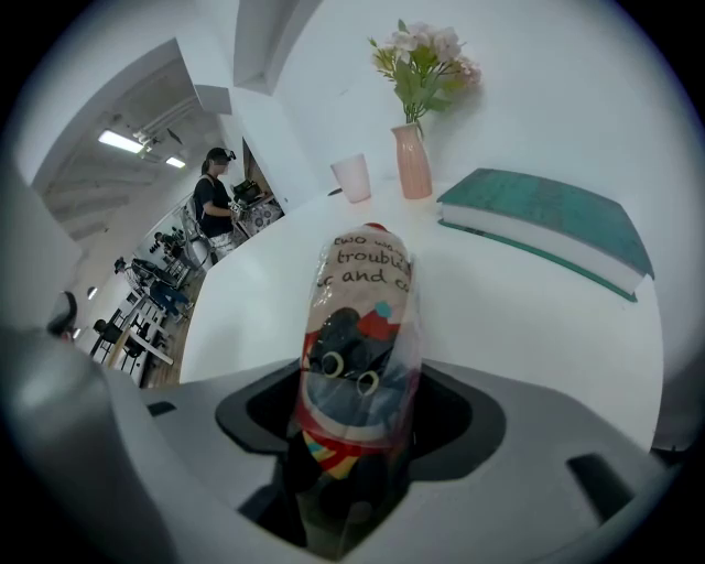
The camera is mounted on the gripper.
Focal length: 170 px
What's the depth of point (x=229, y=365) in this frame? Roughly is fine.
Answer: 160 millimeters.
From the camera, how far is the folded umbrella located at (x=358, y=321)? Roughly is fine.
Answer: 77 millimeters.
What's the z-distance of point (x=372, y=166) from the camera? Roughly is fine.
Answer: 459 millimeters.
Could you figure out which of point (x=497, y=202) and point (x=405, y=129) is farther away?
Answer: Point (x=405, y=129).
Is distance camera to point (x=422, y=321) smaller than 57 millimeters? True or false?
Answer: False.
More than 400 millimeters between the camera and point (x=389, y=226)? True or false?
Answer: False.
Need depth of point (x=387, y=334) from the camera. Roughly is fine.
Answer: 75 millimeters.
